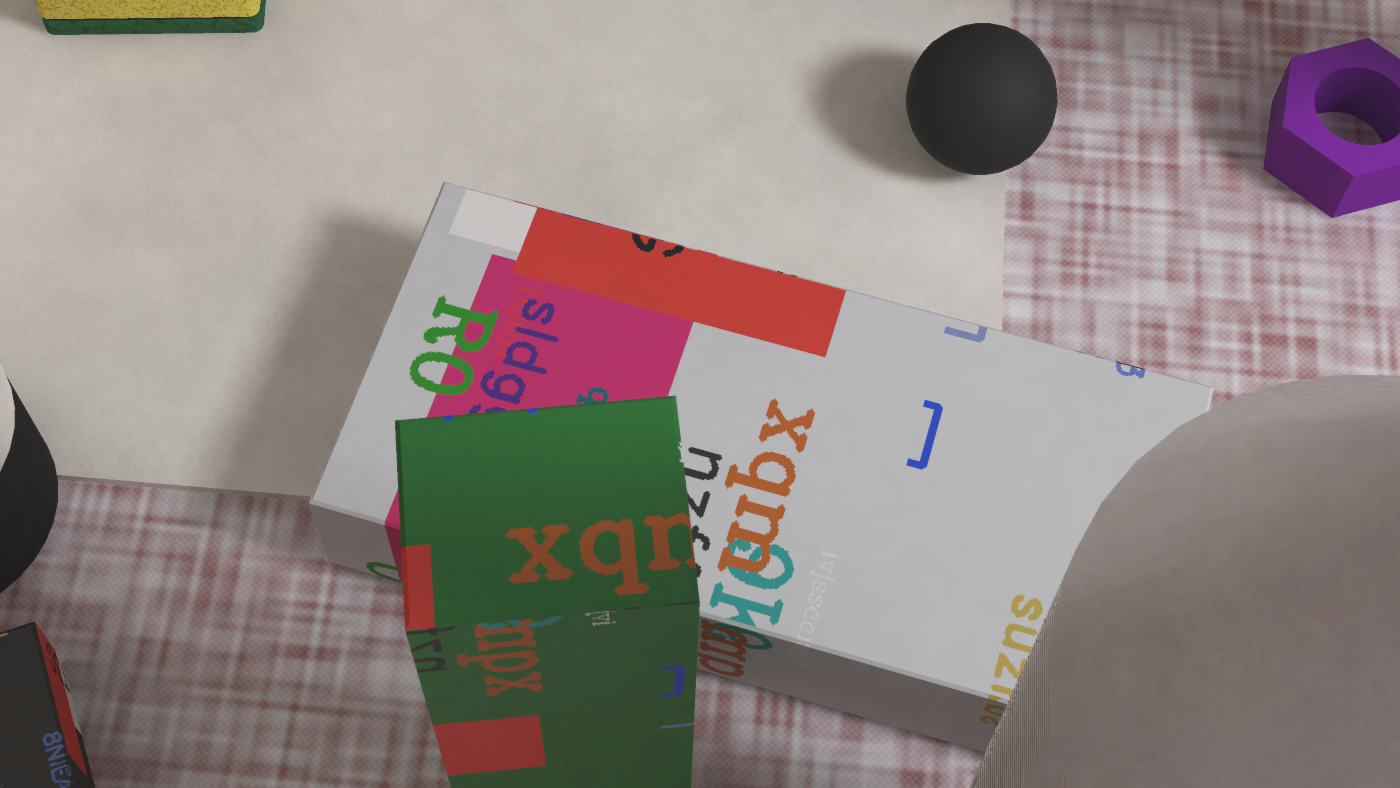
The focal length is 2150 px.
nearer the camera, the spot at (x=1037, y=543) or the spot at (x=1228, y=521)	The spot at (x=1228, y=521).
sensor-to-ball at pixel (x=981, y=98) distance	534 millimeters.
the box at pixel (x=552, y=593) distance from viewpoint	315 millimeters.
